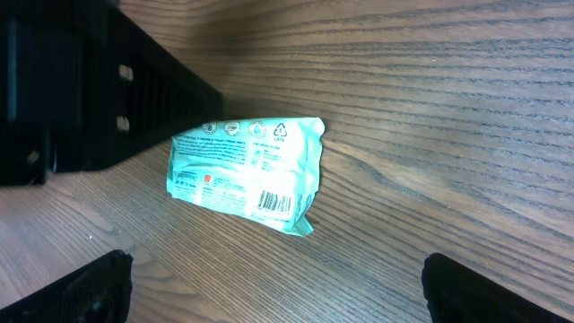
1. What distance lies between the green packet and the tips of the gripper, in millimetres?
125 millimeters.
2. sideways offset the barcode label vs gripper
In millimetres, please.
Left 7 millimeters.
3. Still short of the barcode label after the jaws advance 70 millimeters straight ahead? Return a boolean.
True
